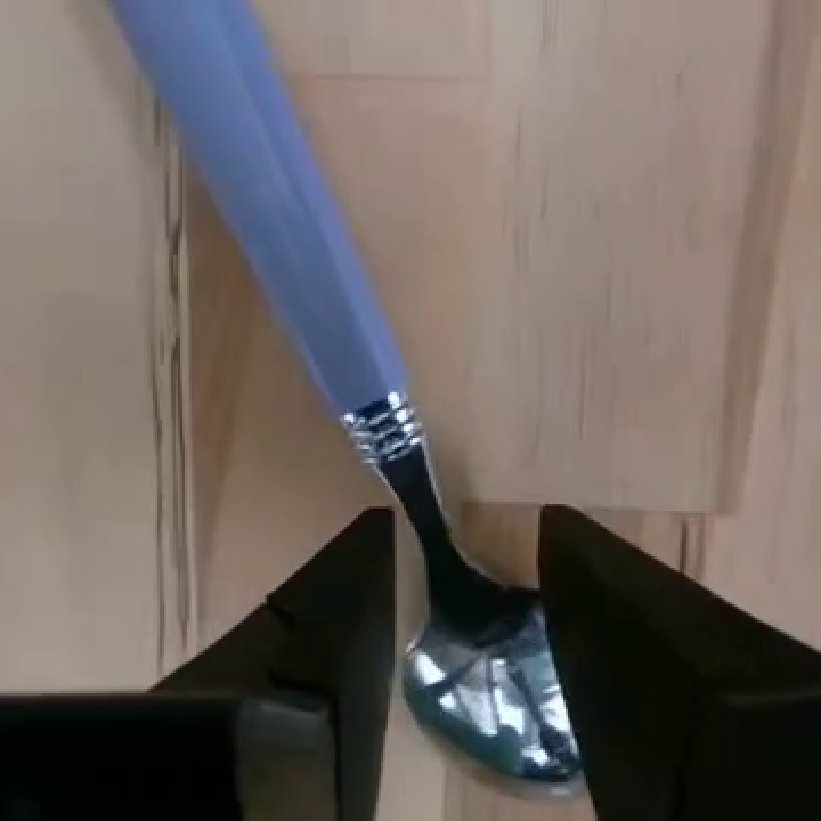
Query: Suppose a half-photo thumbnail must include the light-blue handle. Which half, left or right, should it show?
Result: Left.
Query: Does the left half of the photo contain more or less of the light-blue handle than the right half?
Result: More.
